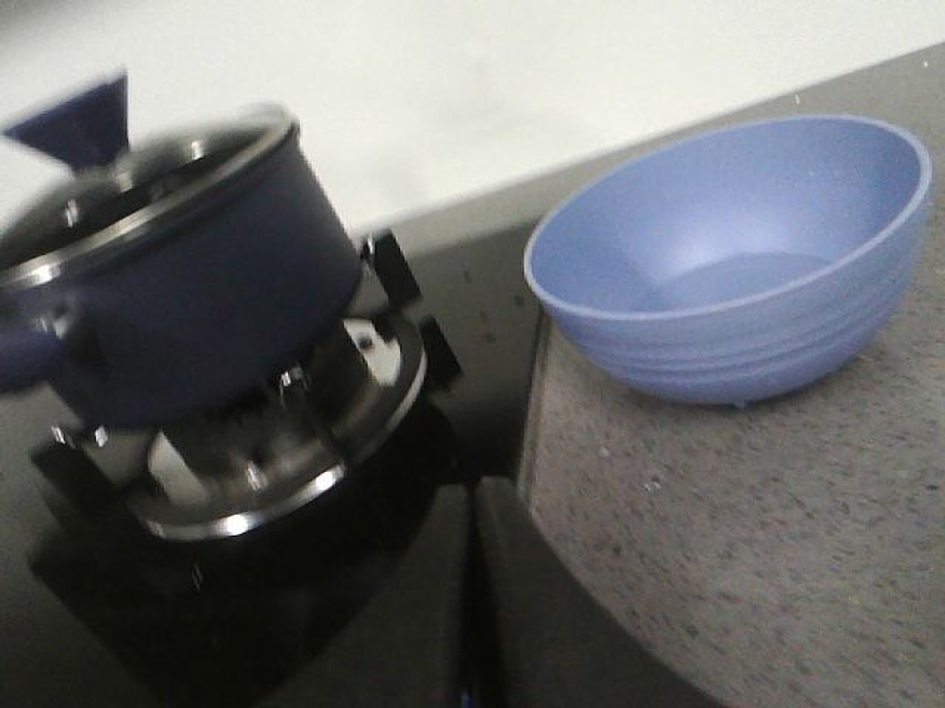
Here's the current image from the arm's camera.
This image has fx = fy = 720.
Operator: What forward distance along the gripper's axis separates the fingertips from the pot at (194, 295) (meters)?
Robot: approx. 0.183 m
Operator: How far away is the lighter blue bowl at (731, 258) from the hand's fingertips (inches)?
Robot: approx. 10.5 in
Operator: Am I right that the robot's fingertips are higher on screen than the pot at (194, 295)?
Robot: no
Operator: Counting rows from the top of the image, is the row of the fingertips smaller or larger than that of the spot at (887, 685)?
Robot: smaller
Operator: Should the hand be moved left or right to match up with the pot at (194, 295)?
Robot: left
